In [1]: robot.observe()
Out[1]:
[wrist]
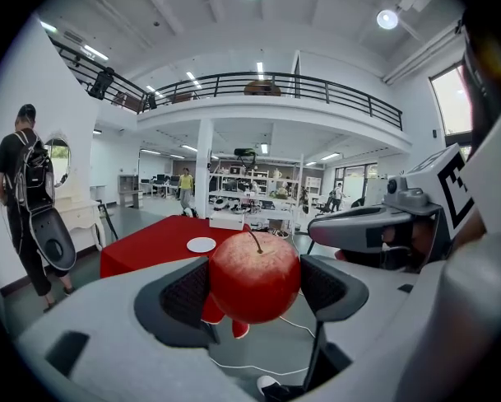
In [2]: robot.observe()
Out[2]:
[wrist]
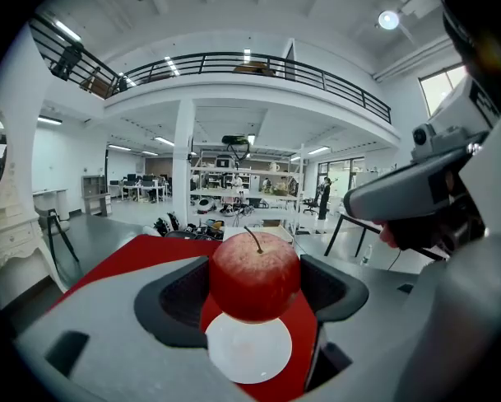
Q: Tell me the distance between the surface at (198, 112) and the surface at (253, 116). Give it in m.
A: 1.39 m
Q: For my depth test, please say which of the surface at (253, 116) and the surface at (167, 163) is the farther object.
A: the surface at (167, 163)
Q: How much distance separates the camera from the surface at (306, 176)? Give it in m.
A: 5.92 m
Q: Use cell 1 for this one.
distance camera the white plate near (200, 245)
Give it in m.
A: 0.64 m
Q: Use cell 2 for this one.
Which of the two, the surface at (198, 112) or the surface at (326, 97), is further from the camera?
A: the surface at (198, 112)
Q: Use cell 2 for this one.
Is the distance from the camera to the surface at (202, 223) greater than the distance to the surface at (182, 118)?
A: yes
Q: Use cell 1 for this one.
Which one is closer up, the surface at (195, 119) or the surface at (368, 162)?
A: the surface at (195, 119)
